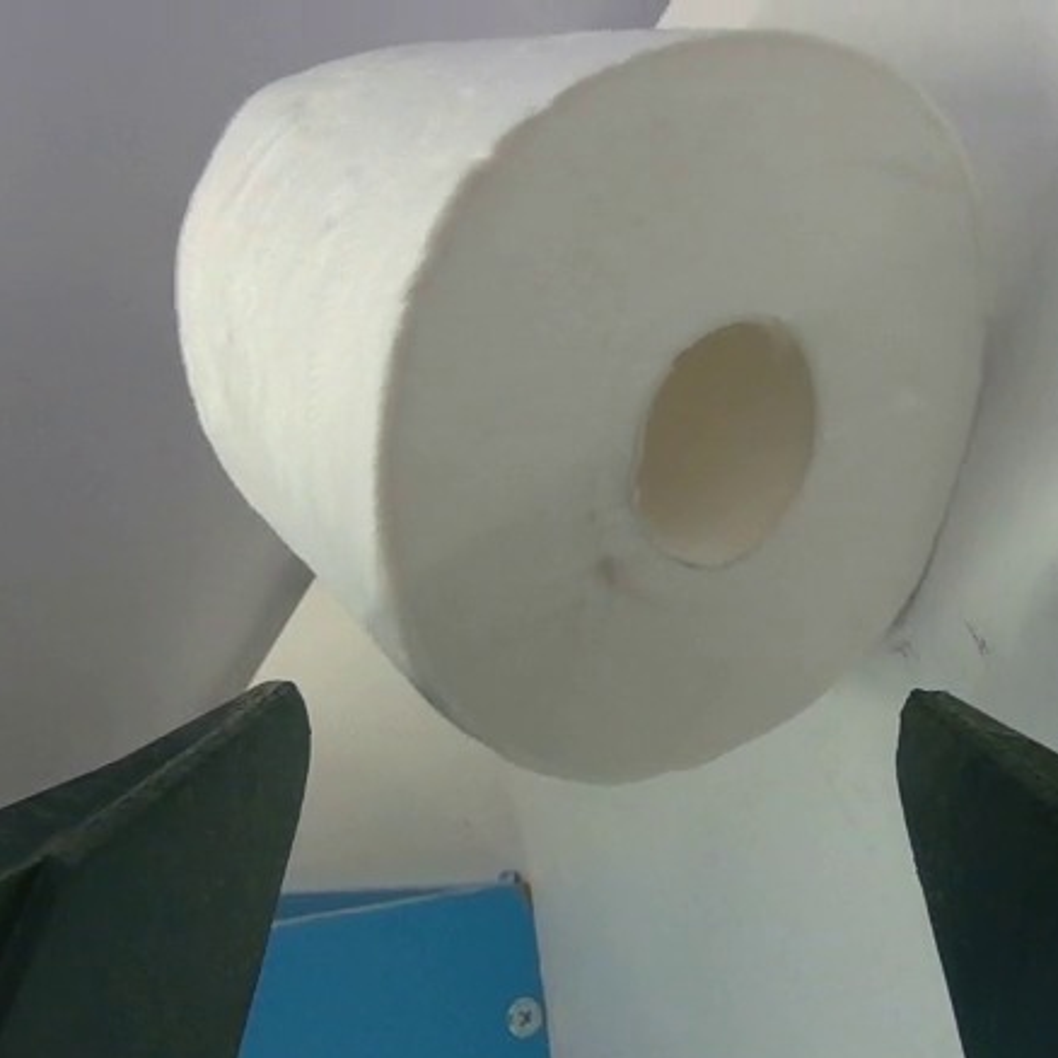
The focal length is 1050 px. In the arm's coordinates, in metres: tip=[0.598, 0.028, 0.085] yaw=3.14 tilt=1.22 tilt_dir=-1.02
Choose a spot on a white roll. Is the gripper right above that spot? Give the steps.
White roll: at (583, 291)
Going straight down, the gripper lands at: (601, 706)
Error right in the picture ≈ 0.028 m
Error up in the picture ≈ 0.048 m
Picture right, in the arm's axes = (cos(yaw), sin(yaw)) = (cos(3.14), sin(3.14)) = (-1.000, 0.002)
Picture up, in the arm's axes = (-sin(yaw), cos(yaw)) = (-0.002, -1.000)
Move = error right × picture right + error up × picture up = 0.028 × (-1.000, 0.002) + 0.048 × (-0.002, -1.000) = (-0.028, -0.048) m
Target = tip + move = (0.598, 0.028) + (-0.028, -0.048) = (0.570, -0.020) m
Distance to move = √((-0.028)² + (-0.048)²) = 0.056 m
Lined up (within 0.02 m)? 0.056 ≥ 0.02, so no
